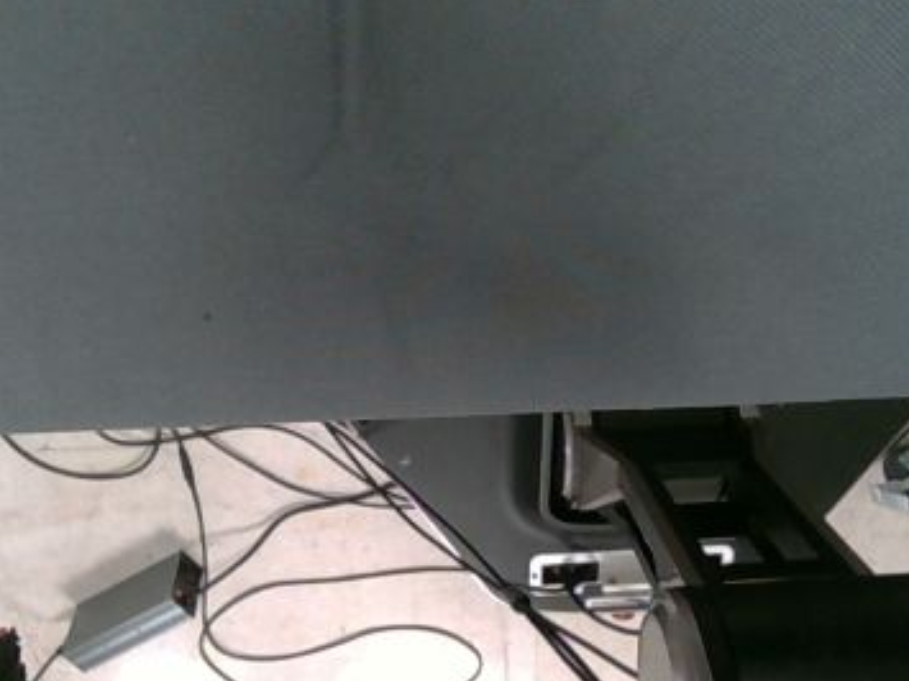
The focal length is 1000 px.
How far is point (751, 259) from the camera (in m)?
0.220
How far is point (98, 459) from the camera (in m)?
1.381
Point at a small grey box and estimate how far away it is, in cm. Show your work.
Position in the image: (154, 600)
Edges: (62, 648), (200, 575)
Size in the image = sqrt((200 - 62)**2 + (648 - 575)**2) = 156 px
True size ~ 23.8 cm
Distance from the camera = focal length * true size / size in the image = 1000 * 23.8 / 156 = 152.6 cm
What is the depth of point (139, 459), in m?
1.382
